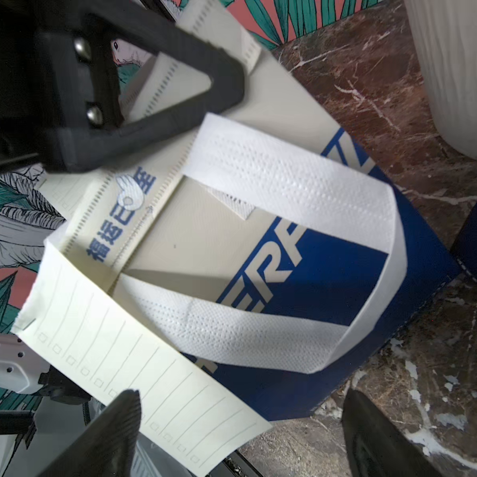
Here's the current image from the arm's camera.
horizontal and vertical fingertip correction for the white-and-navy tote bag at pixel x=295, y=248 = right: 3.0 centimetres; up: 2.0 centimetres
lateral correction for the white lined takeout receipt at pixel x=130, y=372 = left
viewer distance to the white-and-navy tote bag at pixel x=295, y=248 = 14.9 centimetres
